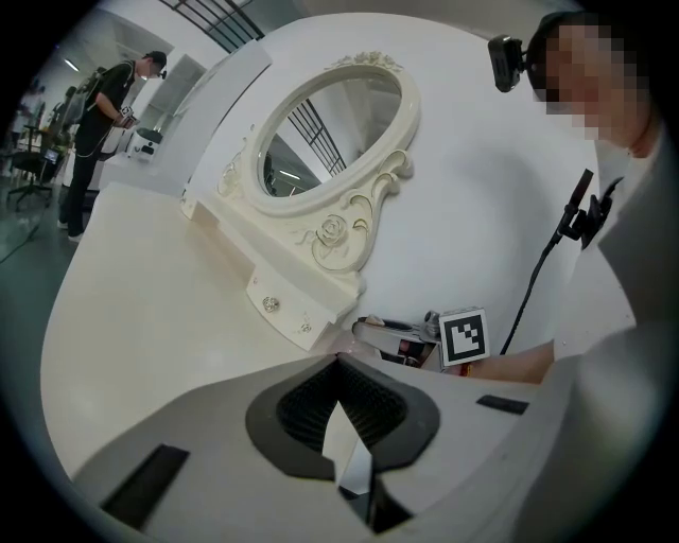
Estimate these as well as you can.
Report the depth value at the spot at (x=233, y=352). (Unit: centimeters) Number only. 18.5
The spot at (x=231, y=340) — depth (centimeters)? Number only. 19.8
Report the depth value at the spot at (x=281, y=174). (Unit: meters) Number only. 0.471
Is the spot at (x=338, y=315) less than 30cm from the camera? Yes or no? yes
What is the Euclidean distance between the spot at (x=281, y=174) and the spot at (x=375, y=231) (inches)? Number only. 15.1
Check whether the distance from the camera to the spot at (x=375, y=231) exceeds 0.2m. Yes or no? yes
